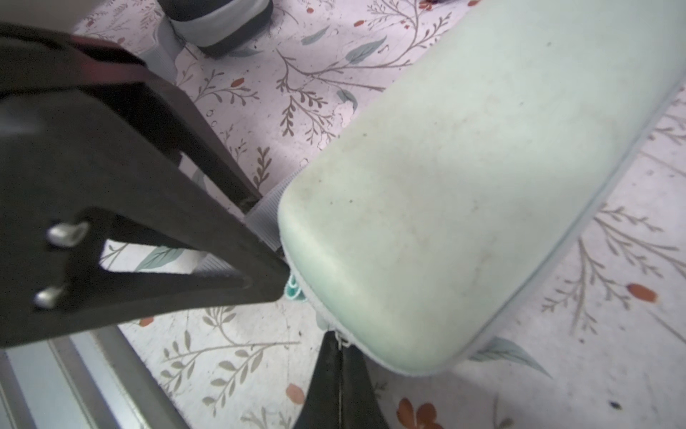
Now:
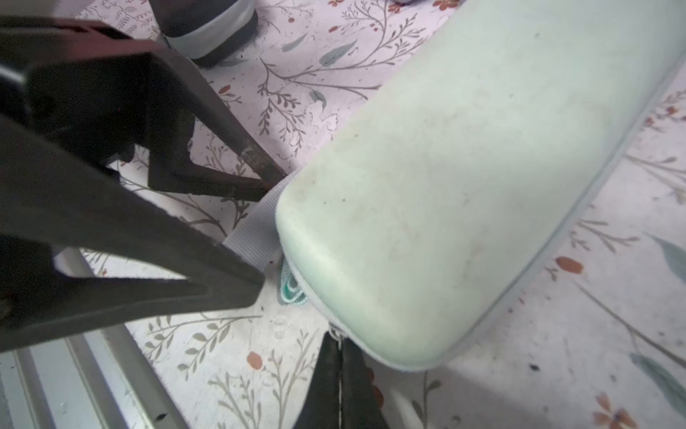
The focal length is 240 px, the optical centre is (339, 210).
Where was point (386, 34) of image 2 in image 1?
[419, 33]
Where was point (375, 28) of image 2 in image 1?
[406, 25]
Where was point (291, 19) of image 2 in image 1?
[309, 10]
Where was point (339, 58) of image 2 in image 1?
[368, 55]
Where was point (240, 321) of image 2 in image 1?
[275, 347]
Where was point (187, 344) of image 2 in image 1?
[212, 373]
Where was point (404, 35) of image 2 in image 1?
[439, 35]
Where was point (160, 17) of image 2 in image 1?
[164, 0]
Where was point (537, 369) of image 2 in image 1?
[618, 407]
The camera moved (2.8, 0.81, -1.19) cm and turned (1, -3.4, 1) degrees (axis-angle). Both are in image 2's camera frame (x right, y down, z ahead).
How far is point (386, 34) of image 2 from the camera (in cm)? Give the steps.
Match in image 1: (419, 33)
Lens distortion: small, but non-square pixels can throw off triangulation
Depth by eye: about 17.4 cm
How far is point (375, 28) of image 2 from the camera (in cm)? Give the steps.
Match in image 1: (406, 25)
Lens distortion: small, but non-square pixels can throw off triangulation
Depth by eye: about 18.0 cm
